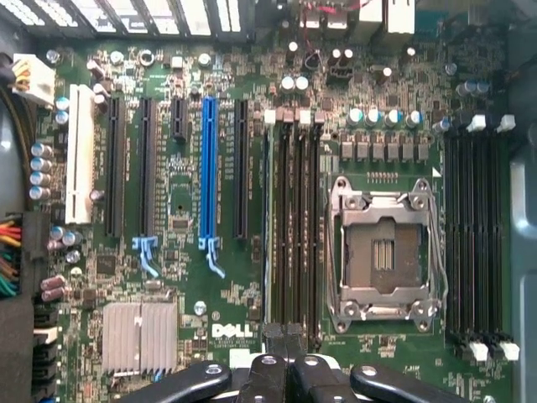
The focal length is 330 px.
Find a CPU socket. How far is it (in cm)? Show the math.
Position in the image: (384, 251)
Endpoints: (386, 191), (386, 320)
Apparent span = 320 - 191 = 129 px
Physical span ≈ 8.6 cm
Distance from the camera = focal length * physical span / apparent span = 330 * 8.6 / 129 = 22.0 cm
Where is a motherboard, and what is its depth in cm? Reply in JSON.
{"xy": [185, 217], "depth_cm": 22.0}
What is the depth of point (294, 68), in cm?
22.7
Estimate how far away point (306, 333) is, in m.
0.217
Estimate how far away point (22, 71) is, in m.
0.191
